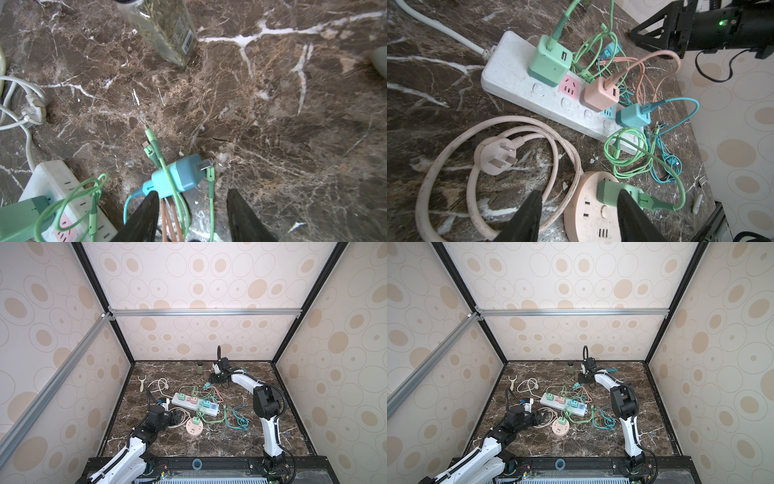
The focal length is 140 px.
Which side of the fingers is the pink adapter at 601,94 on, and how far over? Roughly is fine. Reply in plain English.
Something like 0.03 meters to the right.
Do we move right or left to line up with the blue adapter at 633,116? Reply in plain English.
Pretty sure it's right.
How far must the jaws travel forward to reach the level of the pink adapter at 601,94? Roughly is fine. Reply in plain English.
About 0.12 meters, forward only.
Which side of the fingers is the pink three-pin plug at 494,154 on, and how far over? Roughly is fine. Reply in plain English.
0.08 meters to the left or so.
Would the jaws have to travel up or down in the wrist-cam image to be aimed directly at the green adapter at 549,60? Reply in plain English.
Up, toward the green adapter at 549,60.
